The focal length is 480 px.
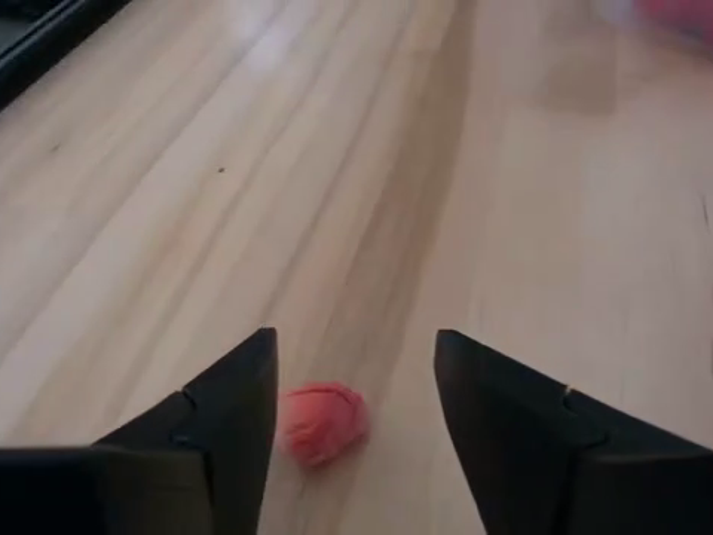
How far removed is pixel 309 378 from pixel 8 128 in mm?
252

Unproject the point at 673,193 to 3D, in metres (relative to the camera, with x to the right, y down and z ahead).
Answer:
(0.129, -0.030, 0.208)

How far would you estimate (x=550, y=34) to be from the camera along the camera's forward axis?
0.956ft

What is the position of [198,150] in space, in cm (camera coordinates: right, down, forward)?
(-8.3, -6.1, 24.4)

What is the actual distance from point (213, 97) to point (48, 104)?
0.355 ft

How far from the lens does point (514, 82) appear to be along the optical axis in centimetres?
26.4

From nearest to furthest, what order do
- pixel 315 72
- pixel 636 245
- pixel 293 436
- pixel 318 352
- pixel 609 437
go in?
1. pixel 609 437
2. pixel 293 436
3. pixel 318 352
4. pixel 636 245
5. pixel 315 72

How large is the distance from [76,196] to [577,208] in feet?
0.758

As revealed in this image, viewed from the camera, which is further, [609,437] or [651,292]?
[651,292]

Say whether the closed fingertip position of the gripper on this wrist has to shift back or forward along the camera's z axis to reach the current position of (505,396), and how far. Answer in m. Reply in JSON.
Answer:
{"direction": "back", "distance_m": 0.033}

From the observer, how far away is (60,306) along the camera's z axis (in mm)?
186

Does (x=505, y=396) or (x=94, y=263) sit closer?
(x=505, y=396)

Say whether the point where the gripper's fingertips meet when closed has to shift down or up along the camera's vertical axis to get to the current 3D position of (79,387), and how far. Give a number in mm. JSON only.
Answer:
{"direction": "down", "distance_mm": 23}

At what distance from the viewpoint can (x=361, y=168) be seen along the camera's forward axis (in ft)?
0.748

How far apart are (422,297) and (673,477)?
0.134 m

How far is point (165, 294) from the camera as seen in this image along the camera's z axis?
0.187 m

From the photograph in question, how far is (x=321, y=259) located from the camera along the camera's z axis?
19.6 cm

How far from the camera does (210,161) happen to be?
9.39 inches

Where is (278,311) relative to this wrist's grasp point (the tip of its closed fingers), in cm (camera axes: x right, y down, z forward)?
(-3.0, -0.4, 7.1)

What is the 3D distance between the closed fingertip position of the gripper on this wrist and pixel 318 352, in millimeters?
62

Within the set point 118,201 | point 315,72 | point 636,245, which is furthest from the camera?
point 315,72

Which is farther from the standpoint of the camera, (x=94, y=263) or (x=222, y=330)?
(x=94, y=263)

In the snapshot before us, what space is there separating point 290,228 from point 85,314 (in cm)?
9.1

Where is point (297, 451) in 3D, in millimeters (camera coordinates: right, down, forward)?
(-17, 54, 139)

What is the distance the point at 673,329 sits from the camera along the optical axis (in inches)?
6.69

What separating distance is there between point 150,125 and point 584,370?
24.2 centimetres

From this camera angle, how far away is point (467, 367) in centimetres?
9.0
